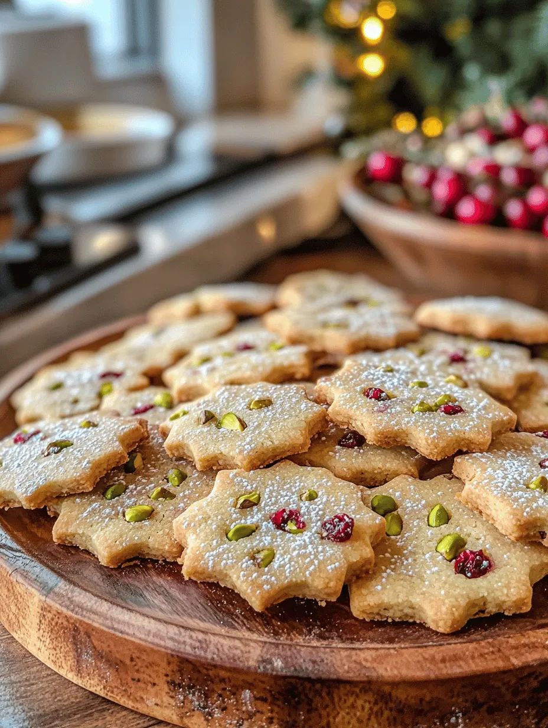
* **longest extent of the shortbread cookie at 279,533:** 0.065 m
